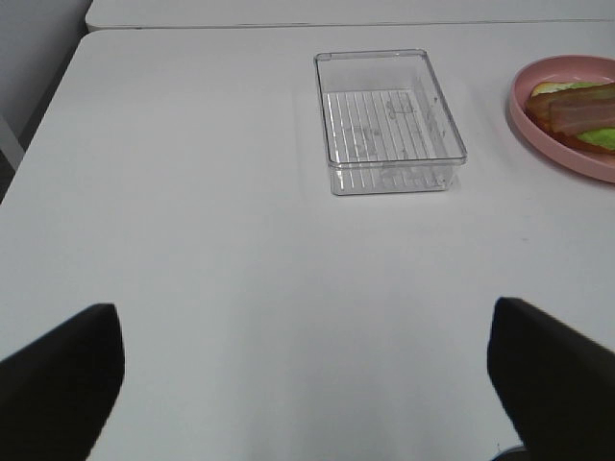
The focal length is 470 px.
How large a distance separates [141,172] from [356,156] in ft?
0.751

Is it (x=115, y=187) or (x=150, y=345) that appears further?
(x=115, y=187)

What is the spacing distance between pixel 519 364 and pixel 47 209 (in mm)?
468

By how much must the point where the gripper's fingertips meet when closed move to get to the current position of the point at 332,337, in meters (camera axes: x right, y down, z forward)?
(0.021, 0.071, 0.259)

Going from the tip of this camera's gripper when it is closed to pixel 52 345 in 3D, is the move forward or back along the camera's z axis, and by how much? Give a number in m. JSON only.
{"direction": "back", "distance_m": 0.027}

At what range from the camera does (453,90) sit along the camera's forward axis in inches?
23.57

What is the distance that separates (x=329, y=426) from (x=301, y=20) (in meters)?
0.570

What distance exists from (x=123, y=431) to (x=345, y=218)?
0.837ft

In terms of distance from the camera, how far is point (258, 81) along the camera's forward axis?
608 mm

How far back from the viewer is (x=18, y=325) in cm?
38.6

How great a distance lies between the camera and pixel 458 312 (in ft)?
1.298

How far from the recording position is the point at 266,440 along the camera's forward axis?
1.082 feet

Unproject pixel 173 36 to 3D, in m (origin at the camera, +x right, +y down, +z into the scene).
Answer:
(-0.187, -0.245, 0.675)

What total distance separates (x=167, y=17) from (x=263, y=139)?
311 millimetres

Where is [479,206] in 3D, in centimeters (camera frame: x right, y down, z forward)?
(17.2, -0.3, 47.3)

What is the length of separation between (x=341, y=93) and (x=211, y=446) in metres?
0.420

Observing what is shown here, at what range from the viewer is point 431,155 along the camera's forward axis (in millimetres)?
521

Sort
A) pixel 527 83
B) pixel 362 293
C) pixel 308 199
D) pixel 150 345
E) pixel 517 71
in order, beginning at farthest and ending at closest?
pixel 517 71, pixel 527 83, pixel 308 199, pixel 362 293, pixel 150 345

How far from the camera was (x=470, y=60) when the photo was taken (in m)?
0.641

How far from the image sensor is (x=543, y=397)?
3.89 inches

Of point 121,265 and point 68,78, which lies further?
point 68,78

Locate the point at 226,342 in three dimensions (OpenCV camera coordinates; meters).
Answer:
(-0.063, 0.106, 0.377)

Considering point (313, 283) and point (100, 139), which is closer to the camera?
point (313, 283)

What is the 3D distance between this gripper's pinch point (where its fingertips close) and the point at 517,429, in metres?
0.053

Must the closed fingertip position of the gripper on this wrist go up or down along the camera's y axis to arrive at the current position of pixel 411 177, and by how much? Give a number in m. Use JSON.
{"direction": "up", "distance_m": 0.064}

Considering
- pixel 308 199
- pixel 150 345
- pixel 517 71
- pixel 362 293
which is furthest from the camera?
pixel 517 71

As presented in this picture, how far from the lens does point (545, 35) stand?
0.683 metres
